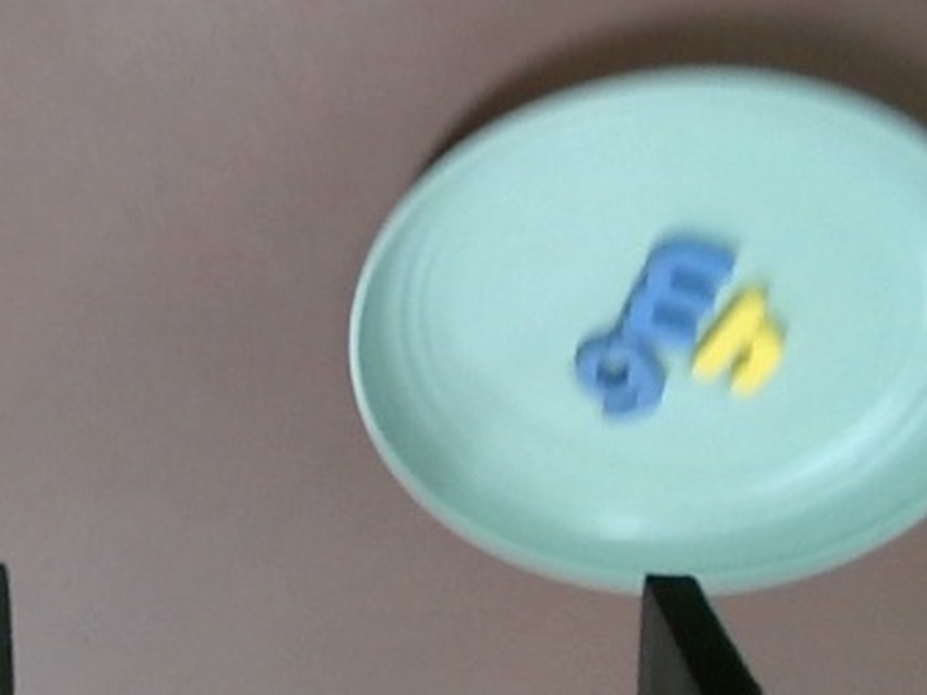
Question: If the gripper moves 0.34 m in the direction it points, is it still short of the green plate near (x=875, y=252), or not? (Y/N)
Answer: N

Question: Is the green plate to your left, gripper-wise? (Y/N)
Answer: N

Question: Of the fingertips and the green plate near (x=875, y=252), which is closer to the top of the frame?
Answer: the green plate near (x=875, y=252)

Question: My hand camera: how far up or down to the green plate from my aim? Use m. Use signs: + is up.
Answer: 0.040

